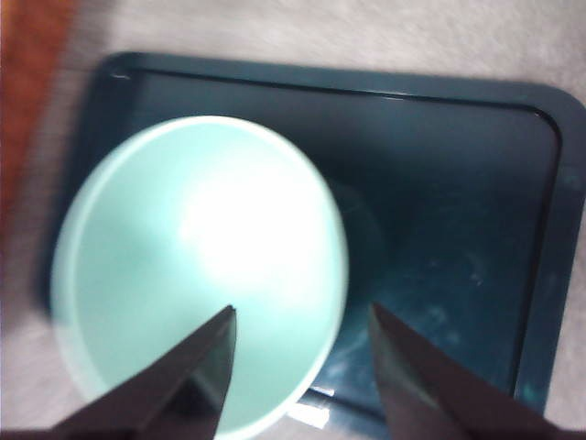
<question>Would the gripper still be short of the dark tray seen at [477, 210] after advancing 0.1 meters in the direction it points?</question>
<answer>no</answer>
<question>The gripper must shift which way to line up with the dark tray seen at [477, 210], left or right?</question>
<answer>right</answer>
